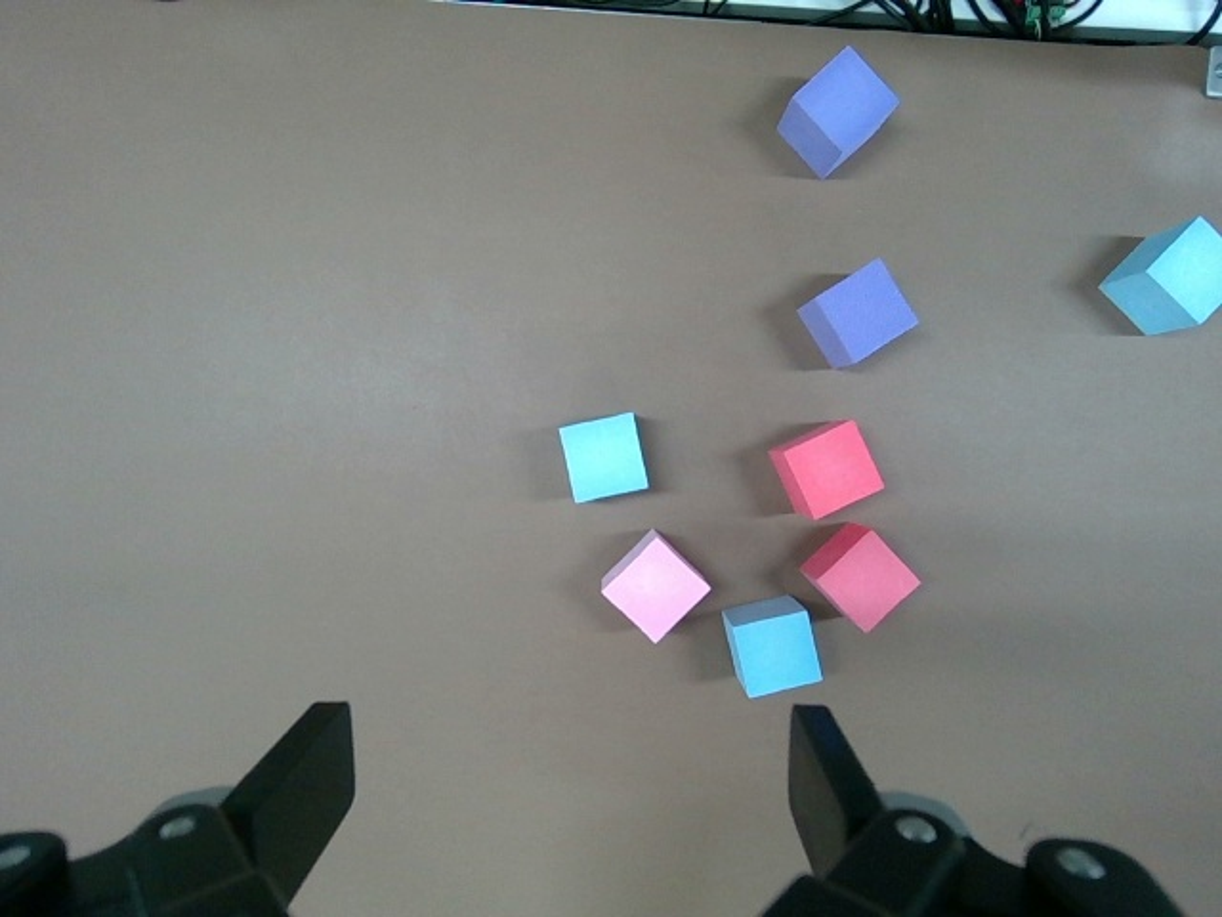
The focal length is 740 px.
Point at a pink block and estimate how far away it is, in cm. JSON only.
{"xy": [655, 587], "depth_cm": 58.5}
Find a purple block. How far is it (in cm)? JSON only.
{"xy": [829, 119], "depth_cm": 56.9}
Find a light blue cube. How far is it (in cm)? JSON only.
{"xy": [604, 459], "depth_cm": 58.1}
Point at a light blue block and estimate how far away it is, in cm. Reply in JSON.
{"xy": [770, 631], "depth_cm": 58.6}
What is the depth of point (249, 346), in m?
0.63
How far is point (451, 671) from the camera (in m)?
0.65
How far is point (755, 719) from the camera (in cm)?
64.9
